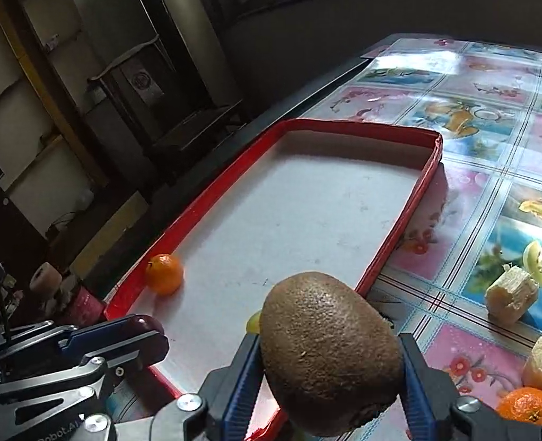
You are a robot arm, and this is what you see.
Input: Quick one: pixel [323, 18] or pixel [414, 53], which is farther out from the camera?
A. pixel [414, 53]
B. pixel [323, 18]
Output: B
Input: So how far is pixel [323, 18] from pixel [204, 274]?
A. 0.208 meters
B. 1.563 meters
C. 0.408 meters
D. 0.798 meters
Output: B
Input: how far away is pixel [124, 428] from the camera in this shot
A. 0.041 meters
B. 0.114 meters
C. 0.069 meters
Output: C
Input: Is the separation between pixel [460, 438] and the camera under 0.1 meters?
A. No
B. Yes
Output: B
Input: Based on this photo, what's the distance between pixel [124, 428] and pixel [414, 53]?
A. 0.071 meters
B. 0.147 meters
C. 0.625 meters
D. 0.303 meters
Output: C
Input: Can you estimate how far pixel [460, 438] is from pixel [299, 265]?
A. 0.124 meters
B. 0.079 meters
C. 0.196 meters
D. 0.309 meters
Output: C
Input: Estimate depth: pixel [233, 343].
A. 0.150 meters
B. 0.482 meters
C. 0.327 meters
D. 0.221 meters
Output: D
